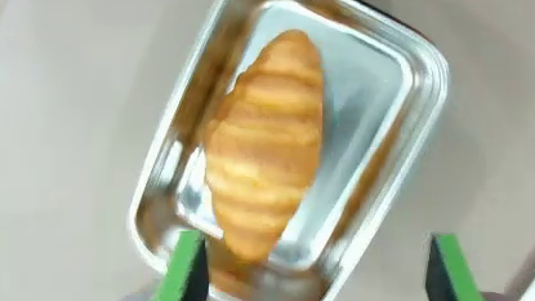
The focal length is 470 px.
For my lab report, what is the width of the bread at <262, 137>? 6.5 cm
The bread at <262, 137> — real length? 11.6 cm
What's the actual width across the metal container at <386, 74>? 12.8 cm
